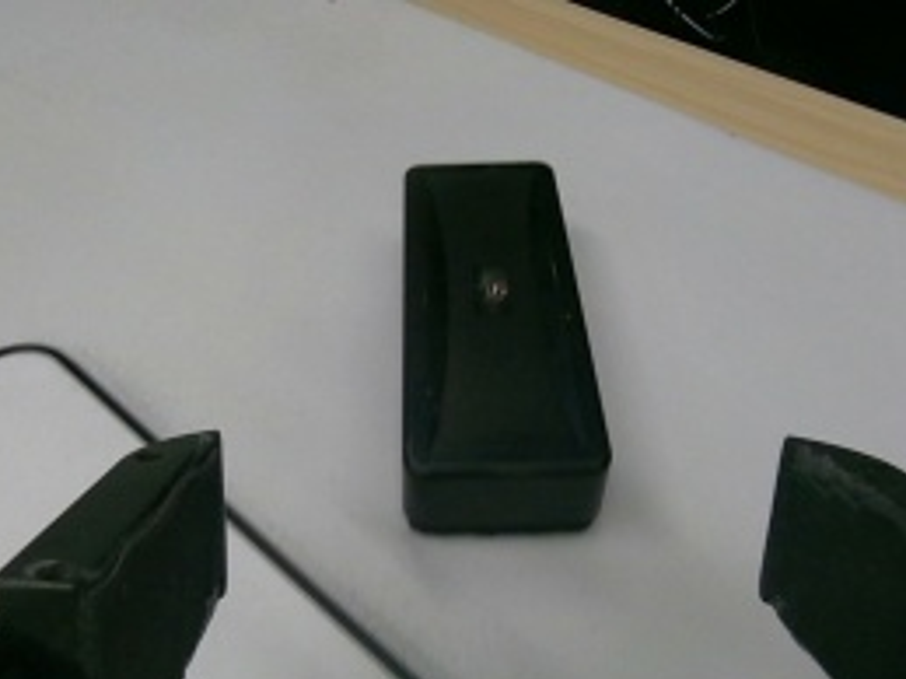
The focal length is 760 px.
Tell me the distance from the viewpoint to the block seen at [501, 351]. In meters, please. Around 0.201 m.
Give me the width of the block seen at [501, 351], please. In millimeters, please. Around 49 mm.
